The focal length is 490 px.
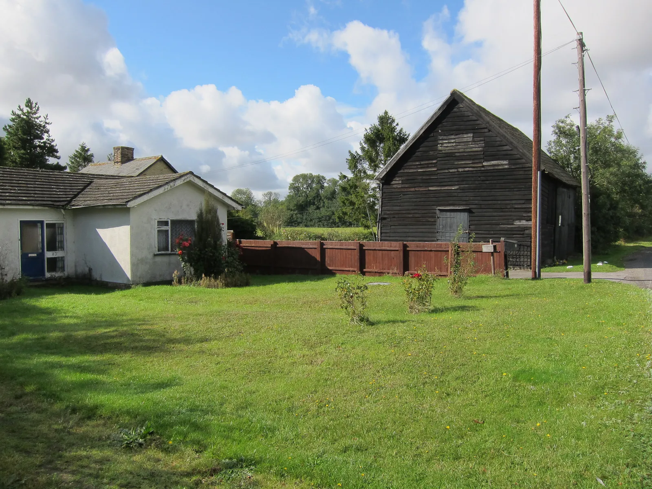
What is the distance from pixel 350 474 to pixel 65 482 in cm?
245

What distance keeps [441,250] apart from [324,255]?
5.24m

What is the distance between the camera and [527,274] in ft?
63.8

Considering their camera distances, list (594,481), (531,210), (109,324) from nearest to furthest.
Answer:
1. (594,481)
2. (109,324)
3. (531,210)

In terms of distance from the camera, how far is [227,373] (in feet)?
23.5

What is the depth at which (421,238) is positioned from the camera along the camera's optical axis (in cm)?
2406

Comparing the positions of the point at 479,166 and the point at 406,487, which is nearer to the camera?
the point at 406,487

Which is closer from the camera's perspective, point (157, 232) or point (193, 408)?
point (193, 408)

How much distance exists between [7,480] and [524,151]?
2154cm

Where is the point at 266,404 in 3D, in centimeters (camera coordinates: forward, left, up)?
(600, 73, -197)

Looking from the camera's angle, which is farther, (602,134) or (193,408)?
(602,134)

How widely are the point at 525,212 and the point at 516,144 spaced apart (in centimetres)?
304

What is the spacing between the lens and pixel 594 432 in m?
4.89

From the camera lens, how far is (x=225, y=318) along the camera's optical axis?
37.0ft

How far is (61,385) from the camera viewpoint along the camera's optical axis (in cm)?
661

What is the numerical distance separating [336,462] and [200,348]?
183 inches

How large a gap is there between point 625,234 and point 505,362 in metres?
40.5

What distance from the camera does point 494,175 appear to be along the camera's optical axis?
73.0 ft

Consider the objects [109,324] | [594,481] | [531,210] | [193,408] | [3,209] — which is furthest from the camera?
[531,210]

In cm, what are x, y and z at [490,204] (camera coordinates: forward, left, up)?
(2233, -752, 184)

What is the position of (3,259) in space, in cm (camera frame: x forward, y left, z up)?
(1623, 1076, -50)

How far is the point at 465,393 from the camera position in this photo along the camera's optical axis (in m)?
6.11

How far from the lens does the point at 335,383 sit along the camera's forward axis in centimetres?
664
